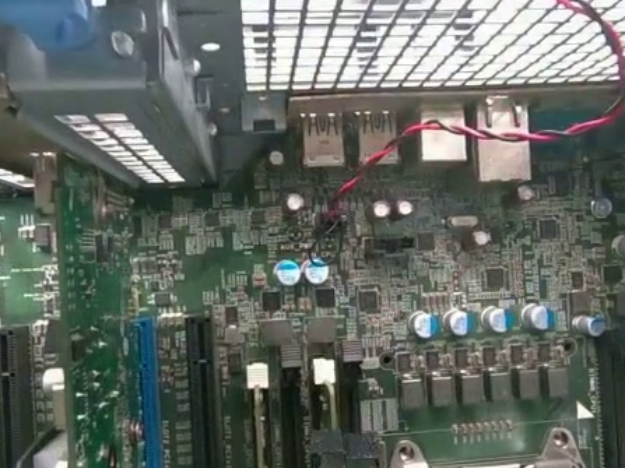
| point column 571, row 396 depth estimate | 7.8 in |
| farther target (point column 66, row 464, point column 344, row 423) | Point column 344, row 423 |
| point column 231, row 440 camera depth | 7.3 in |
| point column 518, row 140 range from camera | 6.6 in |
